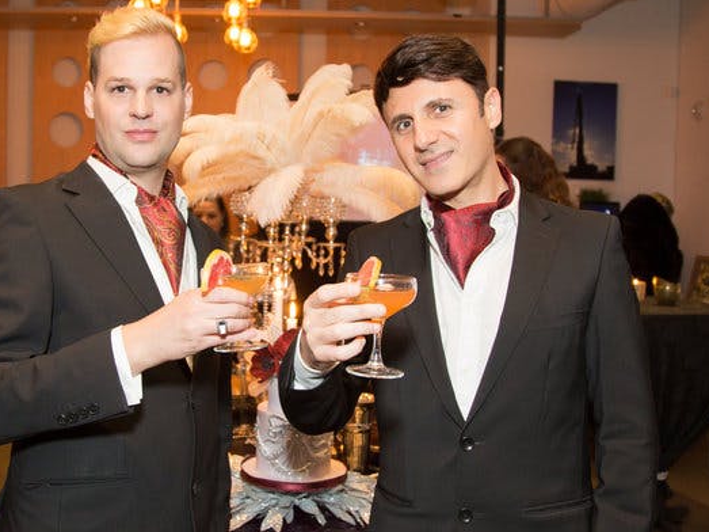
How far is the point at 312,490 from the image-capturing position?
2.22m

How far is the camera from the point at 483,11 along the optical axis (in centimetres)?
1028

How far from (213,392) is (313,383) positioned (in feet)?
0.78

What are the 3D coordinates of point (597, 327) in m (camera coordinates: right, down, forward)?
(0.46, 0.12, 1.65)

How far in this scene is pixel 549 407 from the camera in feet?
5.30

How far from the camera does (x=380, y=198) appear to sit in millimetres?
2700

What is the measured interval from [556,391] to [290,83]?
888 cm

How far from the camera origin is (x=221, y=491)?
5.82 ft

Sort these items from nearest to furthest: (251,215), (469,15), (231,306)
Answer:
1. (231,306)
2. (251,215)
3. (469,15)

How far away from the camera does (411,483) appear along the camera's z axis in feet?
5.31

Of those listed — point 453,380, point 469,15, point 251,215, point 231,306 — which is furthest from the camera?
point 469,15

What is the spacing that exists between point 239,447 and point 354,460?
43 cm

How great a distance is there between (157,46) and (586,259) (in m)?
0.92

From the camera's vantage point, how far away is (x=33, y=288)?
148 centimetres

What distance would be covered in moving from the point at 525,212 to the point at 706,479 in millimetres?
4812

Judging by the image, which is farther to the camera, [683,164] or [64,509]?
[683,164]

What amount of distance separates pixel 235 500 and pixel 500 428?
909 mm

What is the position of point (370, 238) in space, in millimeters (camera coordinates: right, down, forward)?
(34, -60, 1867)

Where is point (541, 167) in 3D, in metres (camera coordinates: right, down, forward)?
(0.88, -0.46, 4.15)

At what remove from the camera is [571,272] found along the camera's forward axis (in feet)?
5.45

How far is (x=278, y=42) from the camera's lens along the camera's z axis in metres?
10.0

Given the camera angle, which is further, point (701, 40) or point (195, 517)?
point (701, 40)

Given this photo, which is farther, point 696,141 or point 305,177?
point 696,141
